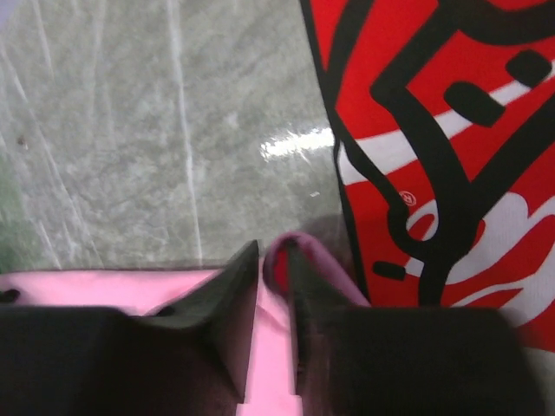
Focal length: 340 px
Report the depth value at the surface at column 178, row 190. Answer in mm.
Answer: 205
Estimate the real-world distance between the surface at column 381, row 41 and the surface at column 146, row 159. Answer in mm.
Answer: 172
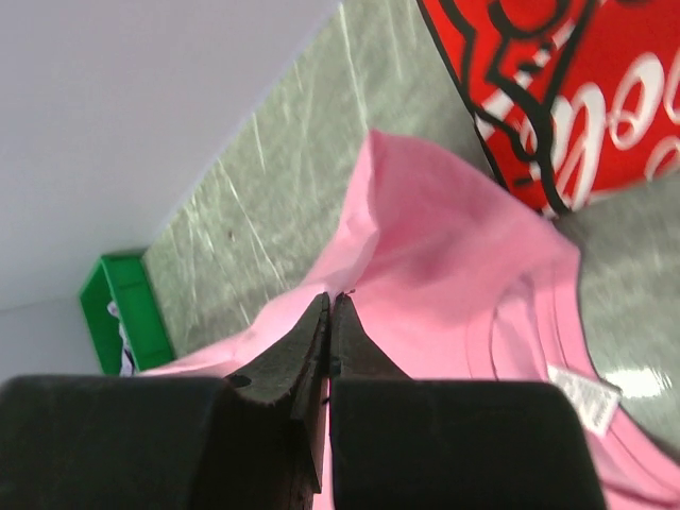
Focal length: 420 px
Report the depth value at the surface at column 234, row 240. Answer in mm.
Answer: 510
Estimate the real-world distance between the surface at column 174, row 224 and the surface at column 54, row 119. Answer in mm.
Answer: 275
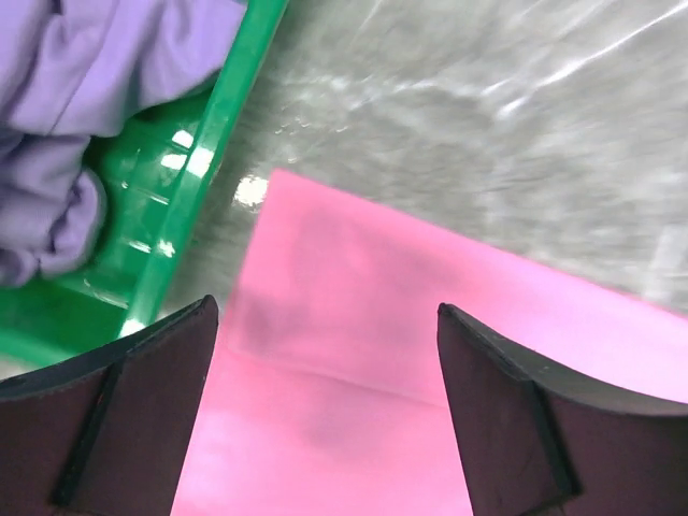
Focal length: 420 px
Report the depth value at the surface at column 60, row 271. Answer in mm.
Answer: 196
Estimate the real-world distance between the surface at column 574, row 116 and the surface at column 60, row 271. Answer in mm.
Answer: 293
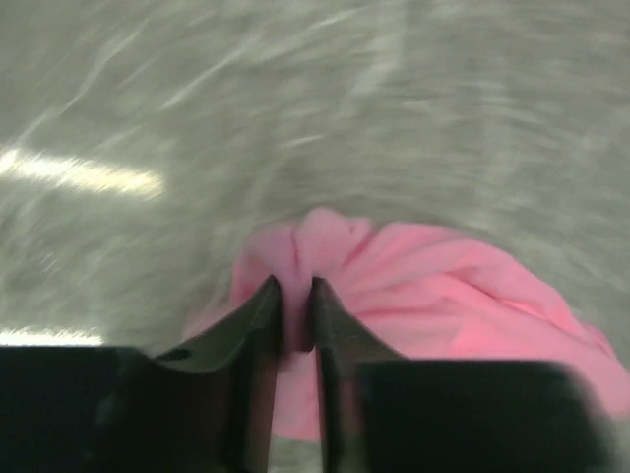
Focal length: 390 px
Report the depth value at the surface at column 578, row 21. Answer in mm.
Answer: 398
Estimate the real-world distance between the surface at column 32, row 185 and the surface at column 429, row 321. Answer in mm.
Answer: 279
